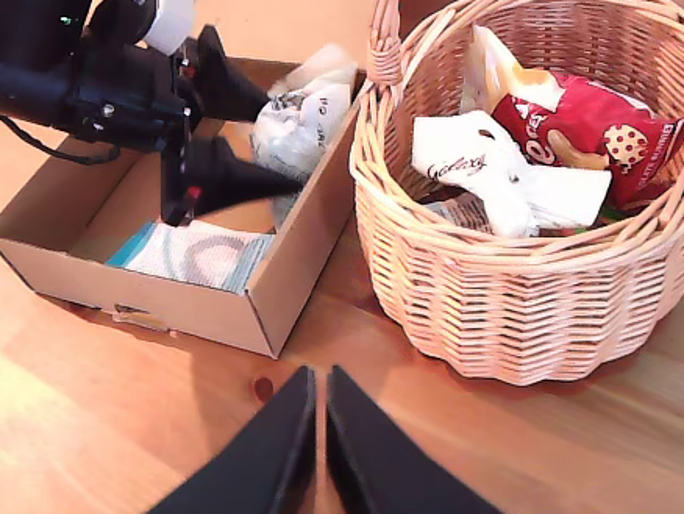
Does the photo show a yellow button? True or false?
false
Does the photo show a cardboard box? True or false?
true
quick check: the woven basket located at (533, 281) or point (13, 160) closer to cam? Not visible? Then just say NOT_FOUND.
the woven basket located at (533, 281)
